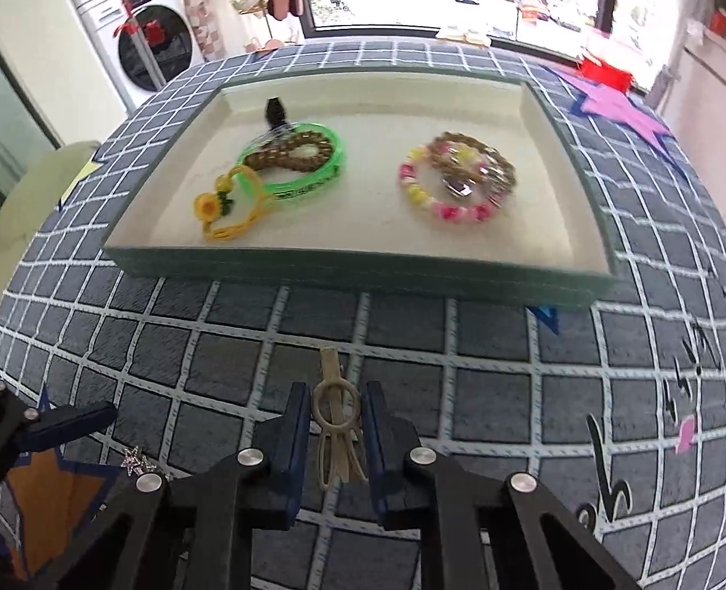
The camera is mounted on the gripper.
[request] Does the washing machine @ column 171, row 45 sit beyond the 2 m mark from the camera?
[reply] no
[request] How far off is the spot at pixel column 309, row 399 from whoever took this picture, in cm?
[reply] Roughly 10.9 cm.
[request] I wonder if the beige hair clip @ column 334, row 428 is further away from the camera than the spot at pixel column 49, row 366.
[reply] no
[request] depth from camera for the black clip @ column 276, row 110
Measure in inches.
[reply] 8.6 in, roughly.
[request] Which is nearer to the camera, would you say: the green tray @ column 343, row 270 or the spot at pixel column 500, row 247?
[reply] The nearer one is the green tray @ column 343, row 270.
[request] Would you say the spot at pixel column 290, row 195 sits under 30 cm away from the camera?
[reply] yes
